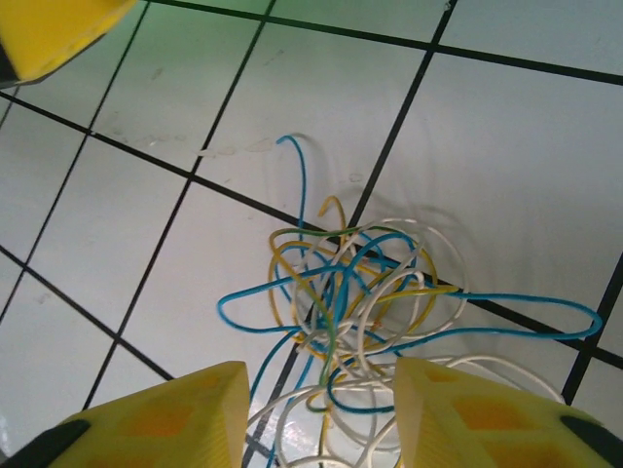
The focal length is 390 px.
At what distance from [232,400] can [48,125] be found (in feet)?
0.939

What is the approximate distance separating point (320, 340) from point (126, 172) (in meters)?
0.162

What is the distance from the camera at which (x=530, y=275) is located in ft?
0.480

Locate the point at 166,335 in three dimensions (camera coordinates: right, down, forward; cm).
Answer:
(-7.6, 5.2, 20.2)

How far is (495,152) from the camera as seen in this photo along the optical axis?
0.159m

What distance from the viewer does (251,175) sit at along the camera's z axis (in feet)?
0.663

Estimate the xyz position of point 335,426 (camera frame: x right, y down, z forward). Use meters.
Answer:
(0.010, 0.080, 0.162)

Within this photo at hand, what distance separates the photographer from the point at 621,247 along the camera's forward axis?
0.137 meters

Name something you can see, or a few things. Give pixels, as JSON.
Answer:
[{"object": "cables", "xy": [360, 303]}]

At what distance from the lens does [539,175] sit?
0.151 meters

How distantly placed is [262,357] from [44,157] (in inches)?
8.69

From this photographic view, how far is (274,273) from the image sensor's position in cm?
18.6

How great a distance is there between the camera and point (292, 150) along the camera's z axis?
19.6 cm

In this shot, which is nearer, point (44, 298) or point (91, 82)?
point (44, 298)

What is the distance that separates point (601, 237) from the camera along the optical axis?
0.140 meters

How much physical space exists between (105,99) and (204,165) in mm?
104

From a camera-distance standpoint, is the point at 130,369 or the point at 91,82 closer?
the point at 130,369

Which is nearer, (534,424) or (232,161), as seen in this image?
(534,424)
